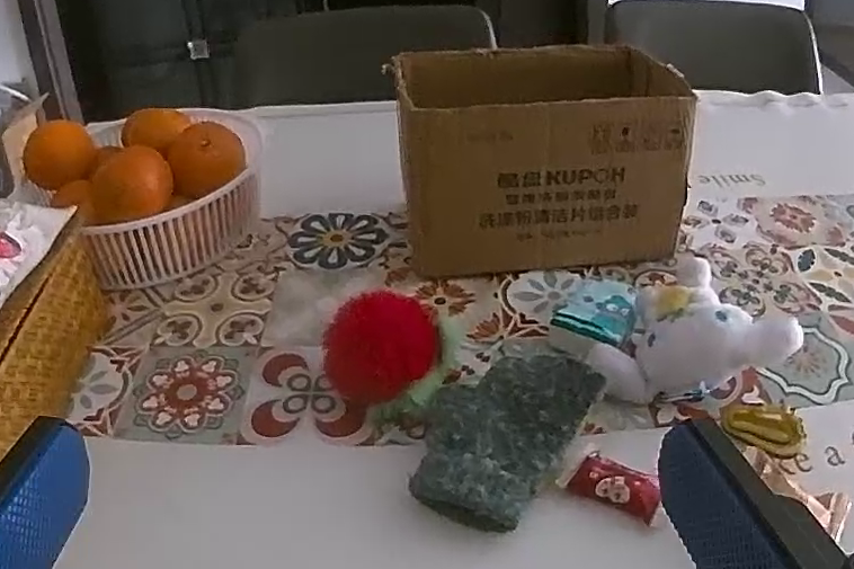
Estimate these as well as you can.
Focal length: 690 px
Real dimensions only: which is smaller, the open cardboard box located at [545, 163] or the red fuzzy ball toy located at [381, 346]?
the red fuzzy ball toy
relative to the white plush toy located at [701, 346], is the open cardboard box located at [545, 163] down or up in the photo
up
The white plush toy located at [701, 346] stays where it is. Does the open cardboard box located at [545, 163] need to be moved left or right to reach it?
right
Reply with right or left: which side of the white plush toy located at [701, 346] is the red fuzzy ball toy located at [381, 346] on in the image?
left
